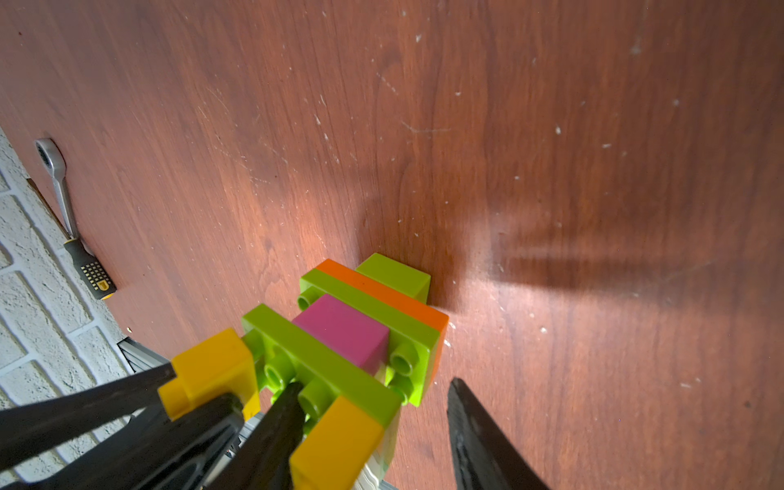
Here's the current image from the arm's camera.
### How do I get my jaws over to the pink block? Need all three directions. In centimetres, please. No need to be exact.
left: 1, up: 2 and forward: 1

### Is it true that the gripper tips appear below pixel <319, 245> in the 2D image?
Yes.

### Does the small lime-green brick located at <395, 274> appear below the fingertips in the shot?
No.

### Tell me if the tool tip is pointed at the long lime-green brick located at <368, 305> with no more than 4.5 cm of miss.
Yes.

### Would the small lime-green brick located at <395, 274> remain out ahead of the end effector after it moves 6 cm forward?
No.

